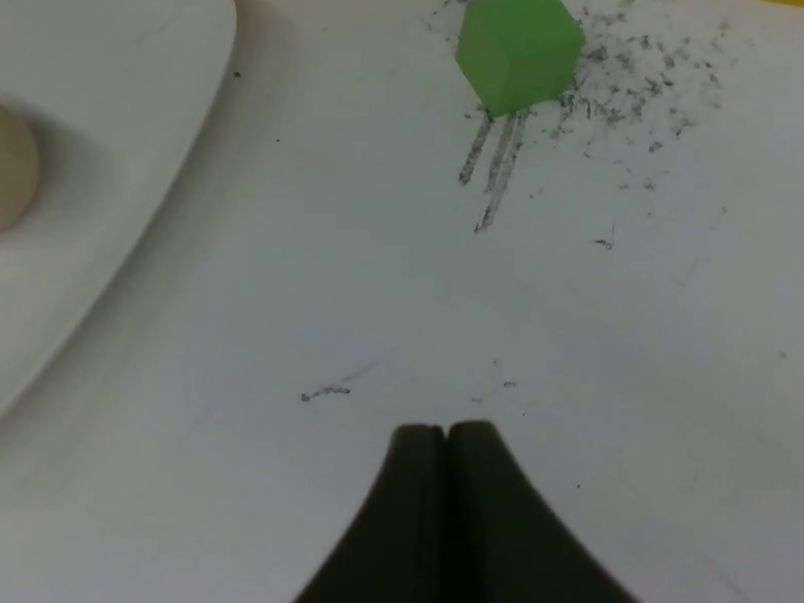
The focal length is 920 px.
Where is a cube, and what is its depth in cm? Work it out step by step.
Pixel: (522, 33)
Edge pixels: (460, 67), (578, 26)
Span in pixels = √((578 − 460)² + (67 − 26)²) = 125 px
True span ≈ 4.9 cm
Distance = focal length × true span / span in pixels = 920 × 4.9 / 125 = 36.1 cm
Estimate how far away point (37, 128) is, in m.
0.34
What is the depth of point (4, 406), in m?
0.27
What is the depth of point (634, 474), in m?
0.30
